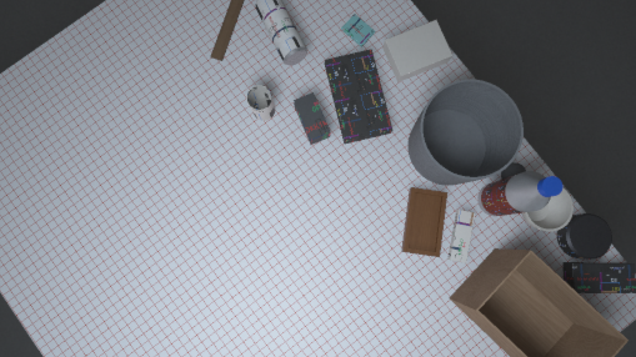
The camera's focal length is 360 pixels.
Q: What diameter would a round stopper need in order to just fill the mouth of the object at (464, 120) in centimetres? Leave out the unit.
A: 16.3
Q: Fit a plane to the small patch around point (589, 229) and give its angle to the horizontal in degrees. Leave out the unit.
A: 0
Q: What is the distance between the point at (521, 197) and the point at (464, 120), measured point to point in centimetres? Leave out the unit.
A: 21.8
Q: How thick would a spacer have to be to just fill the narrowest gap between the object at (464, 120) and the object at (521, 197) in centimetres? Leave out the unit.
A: 2.0
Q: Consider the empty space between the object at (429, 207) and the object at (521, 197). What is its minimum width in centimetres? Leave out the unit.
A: 6.5
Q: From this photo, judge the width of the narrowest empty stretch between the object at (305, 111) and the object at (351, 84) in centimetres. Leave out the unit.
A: 2.4
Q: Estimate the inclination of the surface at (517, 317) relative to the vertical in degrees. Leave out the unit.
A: 90
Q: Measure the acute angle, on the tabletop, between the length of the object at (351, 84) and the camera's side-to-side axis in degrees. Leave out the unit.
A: 77
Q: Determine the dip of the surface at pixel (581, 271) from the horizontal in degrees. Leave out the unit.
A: 0
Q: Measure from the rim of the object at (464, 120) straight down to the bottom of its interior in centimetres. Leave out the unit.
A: 11.3
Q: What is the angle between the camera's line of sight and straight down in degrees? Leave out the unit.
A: 10
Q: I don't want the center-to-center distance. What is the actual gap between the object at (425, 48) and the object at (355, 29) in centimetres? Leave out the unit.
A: 3.1
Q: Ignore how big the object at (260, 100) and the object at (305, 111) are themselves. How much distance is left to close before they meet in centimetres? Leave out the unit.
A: 3.7
